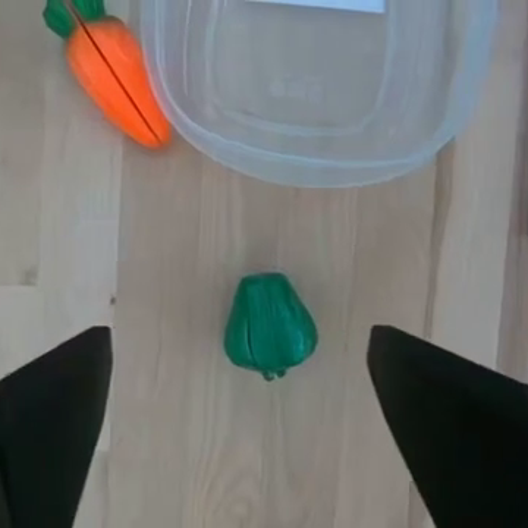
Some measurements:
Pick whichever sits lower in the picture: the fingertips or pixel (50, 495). pixel (50, 495)
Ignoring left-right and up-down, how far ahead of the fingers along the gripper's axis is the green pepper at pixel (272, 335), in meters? 0.13
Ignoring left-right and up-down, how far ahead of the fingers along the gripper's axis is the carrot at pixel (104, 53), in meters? 0.17
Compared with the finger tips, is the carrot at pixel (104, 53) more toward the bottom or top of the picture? top
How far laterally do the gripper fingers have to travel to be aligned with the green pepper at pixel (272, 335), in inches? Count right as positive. 1
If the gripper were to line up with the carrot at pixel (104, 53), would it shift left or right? left
